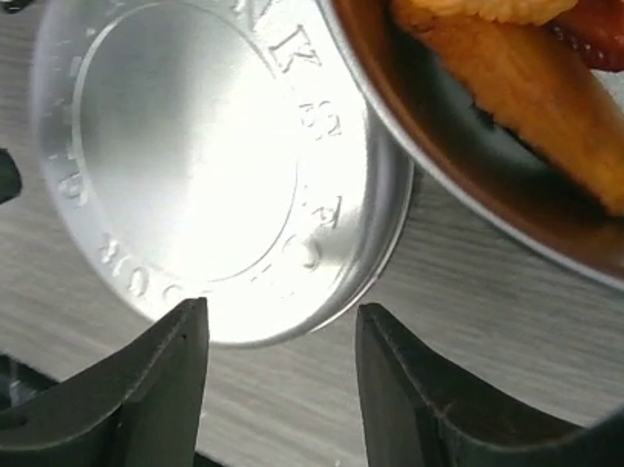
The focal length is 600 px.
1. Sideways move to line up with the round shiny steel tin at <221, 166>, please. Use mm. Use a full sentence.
The sideways correction needed to align the end effector with the round shiny steel tin at <221, 166> is 17 mm to the left.
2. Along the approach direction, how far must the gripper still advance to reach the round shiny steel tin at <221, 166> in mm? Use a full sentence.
The remaining forward travel before the fingers are even with the round shiny steel tin at <221, 166> is 44 mm.
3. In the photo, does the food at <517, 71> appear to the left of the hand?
Nope.
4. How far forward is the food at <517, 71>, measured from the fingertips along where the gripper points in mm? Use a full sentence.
The approach depth from the fingertips to the food at <517, 71> is about 9 mm.
